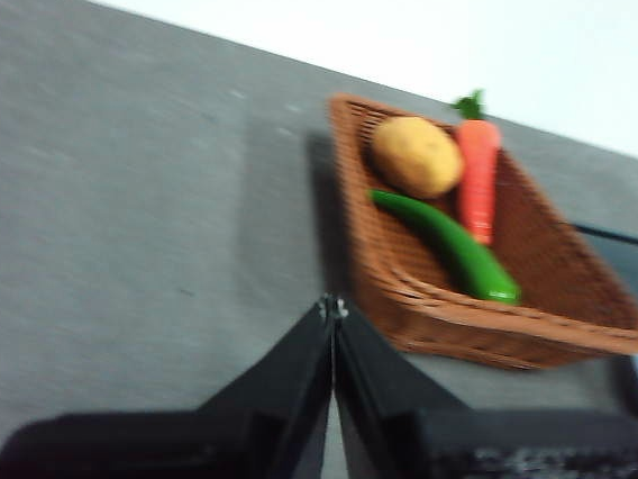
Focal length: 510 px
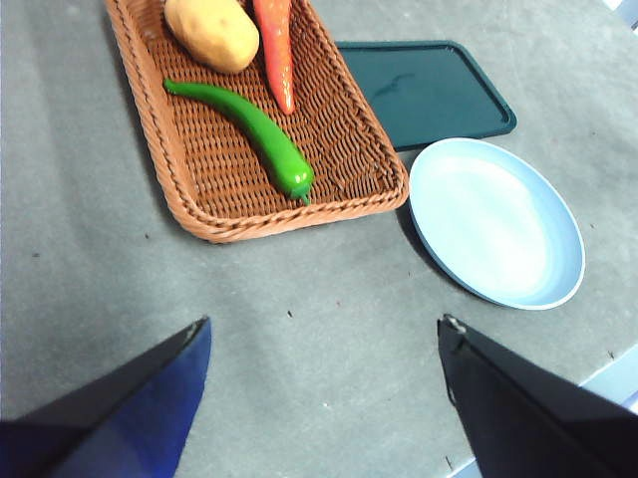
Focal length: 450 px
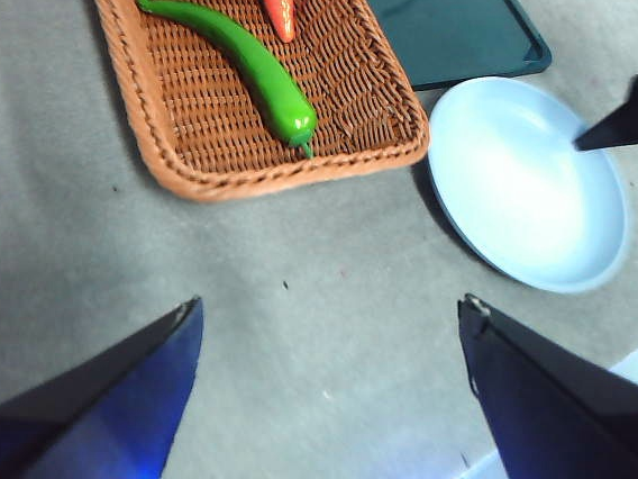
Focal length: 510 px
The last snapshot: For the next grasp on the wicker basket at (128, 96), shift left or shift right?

left

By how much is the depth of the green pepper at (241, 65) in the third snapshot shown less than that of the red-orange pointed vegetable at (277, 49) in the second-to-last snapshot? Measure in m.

0.062 meters

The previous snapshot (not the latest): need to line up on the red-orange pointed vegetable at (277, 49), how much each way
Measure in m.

left: 0.047 meters and up: 0.089 meters

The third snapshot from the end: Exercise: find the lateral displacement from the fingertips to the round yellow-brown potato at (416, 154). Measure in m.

right: 0.069 meters

